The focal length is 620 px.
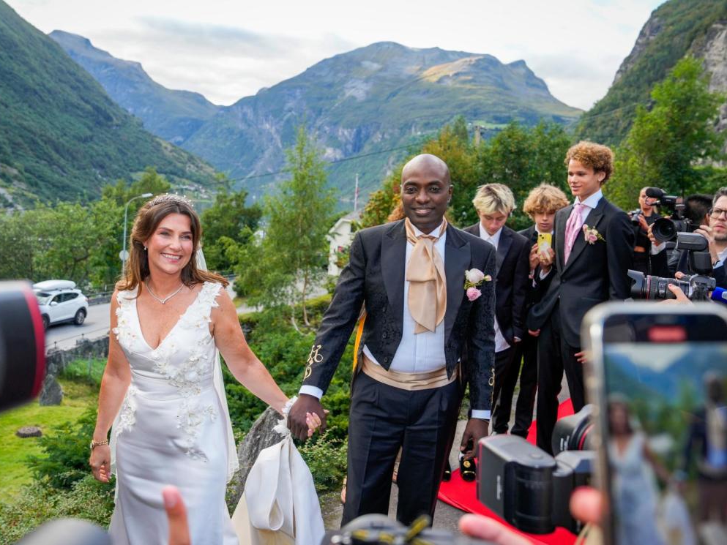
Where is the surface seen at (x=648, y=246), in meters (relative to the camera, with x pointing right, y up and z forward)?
(2.26, 0.21, 5.02)

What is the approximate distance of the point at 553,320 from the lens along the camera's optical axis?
4.97 m

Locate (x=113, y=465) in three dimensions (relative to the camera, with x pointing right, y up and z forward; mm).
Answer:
(-1576, -1216, 3835)

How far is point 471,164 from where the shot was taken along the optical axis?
2976cm

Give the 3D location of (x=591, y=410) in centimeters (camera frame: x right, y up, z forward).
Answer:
(51, -31, 140)

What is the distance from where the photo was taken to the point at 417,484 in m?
3.22

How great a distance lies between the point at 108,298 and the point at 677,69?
4228cm

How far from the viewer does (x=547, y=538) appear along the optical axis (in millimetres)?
3946

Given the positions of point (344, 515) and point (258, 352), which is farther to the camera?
point (258, 352)

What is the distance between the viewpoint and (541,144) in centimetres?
3087

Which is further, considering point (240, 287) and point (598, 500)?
point (240, 287)

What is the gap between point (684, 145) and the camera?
33.2 metres

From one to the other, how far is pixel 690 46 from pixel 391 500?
8835 cm

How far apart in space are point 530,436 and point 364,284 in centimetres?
319

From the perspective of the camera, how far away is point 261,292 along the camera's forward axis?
2791 cm

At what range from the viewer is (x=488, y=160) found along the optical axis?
1190 inches

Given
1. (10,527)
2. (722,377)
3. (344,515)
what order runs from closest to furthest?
(722,377) < (344,515) < (10,527)

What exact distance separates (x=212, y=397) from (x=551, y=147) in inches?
1185

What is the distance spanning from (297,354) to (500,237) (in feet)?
14.9

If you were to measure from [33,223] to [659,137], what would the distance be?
1943 inches

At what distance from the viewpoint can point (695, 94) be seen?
3425 cm

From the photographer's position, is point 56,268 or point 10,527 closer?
point 10,527

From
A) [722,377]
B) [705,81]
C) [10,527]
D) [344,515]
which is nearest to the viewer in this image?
[722,377]
